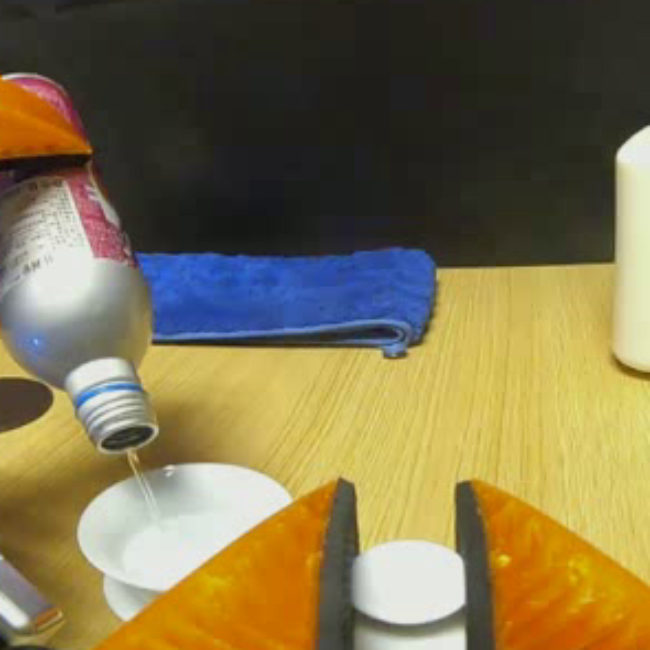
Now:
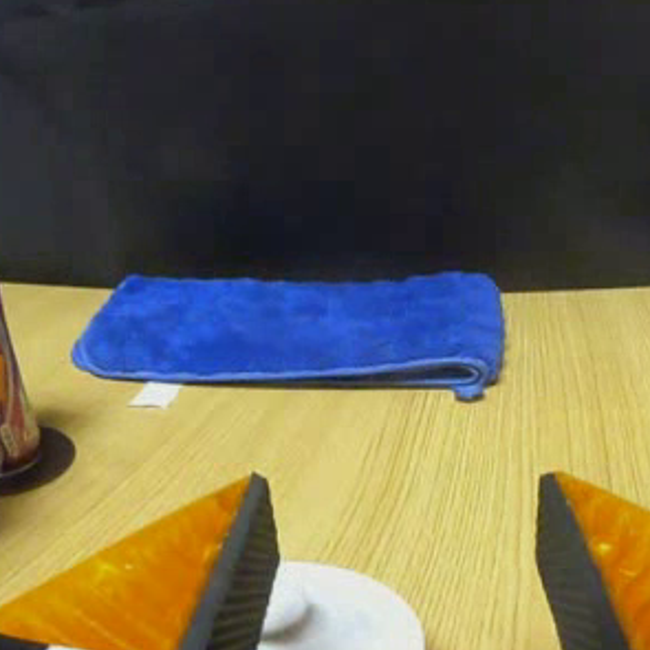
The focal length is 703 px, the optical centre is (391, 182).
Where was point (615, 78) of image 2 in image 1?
[537, 73]
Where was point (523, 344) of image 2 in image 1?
[451, 312]
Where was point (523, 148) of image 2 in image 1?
[454, 137]
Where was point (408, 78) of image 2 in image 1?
[352, 74]
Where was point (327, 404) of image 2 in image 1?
[270, 360]
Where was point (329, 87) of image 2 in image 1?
[282, 82]
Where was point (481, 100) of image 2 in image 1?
[416, 93]
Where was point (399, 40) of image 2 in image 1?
[344, 40]
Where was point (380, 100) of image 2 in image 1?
[327, 93]
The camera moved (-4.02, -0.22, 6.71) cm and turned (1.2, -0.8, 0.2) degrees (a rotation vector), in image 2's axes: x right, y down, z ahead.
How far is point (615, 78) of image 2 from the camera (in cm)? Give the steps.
In image 1: (537, 73)
Lens distortion: too large to triangulate
Estimated depth ≈ 51.4 cm
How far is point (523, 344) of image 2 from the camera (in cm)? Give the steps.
In image 1: (451, 312)
Lens distortion: too large to triangulate
Estimated depth ≈ 49.6 cm
